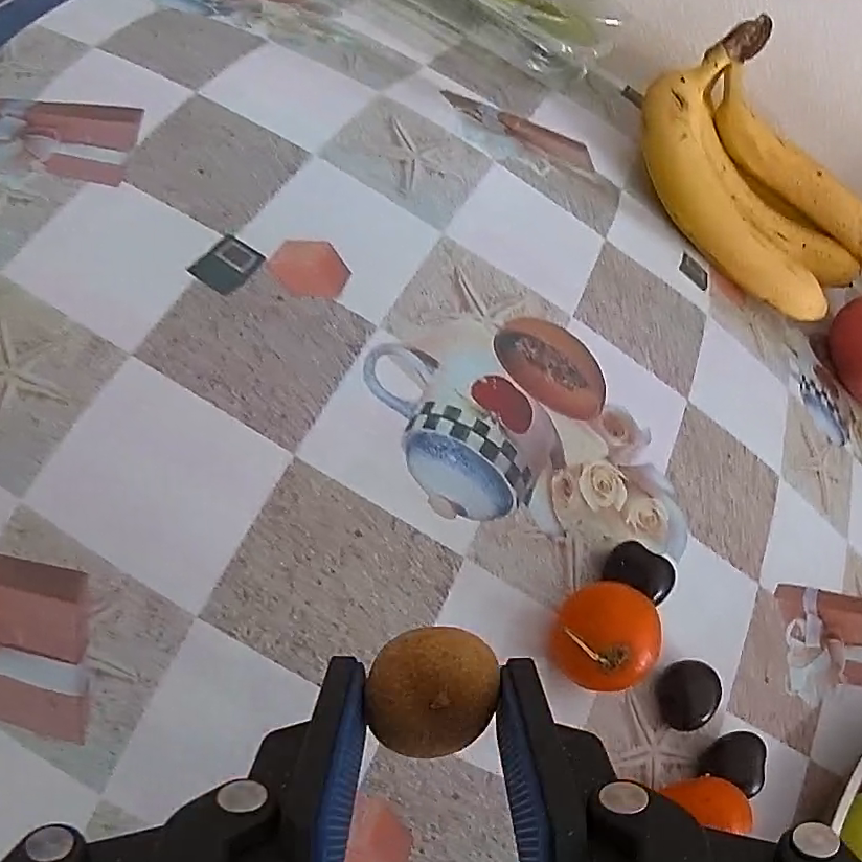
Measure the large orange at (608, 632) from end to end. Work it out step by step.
True size ≈ 3.6 cm
Endpoints: (582, 686), (631, 587)
Apparent size = √((631 − 582)² + (686 − 587)²) = 110 px
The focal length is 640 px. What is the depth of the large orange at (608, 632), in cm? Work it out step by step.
Distance from the camera = focal length × true size / apparent size = 640 × 3.6 / 110 = 20.9 cm
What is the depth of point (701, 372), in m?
0.290
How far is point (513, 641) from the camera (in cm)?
21.6
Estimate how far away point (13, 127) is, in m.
0.203
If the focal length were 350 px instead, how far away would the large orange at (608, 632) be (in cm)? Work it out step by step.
Distance from the camera = focal length × true size / apparent size = 350 × 3.6 / 110 = 11.5 cm
